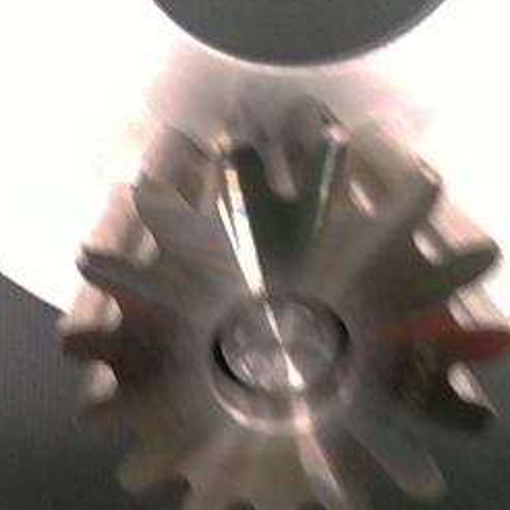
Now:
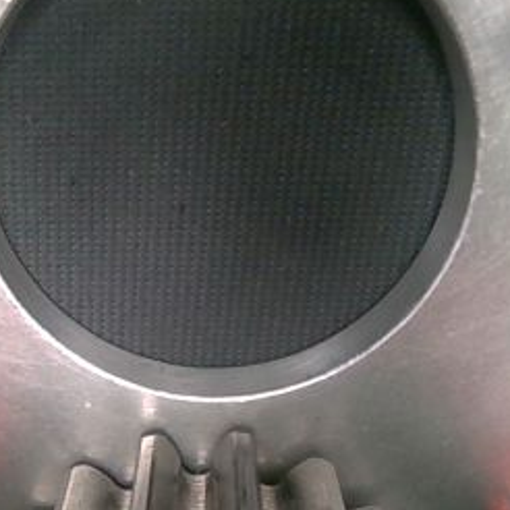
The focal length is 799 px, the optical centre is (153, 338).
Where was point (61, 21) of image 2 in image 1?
out of view
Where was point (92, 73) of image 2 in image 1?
out of view
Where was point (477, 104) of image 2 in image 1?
out of view
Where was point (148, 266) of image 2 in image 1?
out of view
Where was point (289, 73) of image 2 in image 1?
out of view
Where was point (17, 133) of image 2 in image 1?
out of view
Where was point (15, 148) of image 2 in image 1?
out of view
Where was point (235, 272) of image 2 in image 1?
out of view
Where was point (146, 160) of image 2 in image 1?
out of view
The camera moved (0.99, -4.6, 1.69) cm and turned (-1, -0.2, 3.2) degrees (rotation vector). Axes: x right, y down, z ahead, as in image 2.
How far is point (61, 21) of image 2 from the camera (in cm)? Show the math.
Match in image 1: out of view, so can't triangulate
Estimated depth ≈ 7.8 cm
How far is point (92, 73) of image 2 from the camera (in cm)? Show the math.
Match in image 1: out of view, so can't triangulate
Estimated depth ≈ 8.0 cm
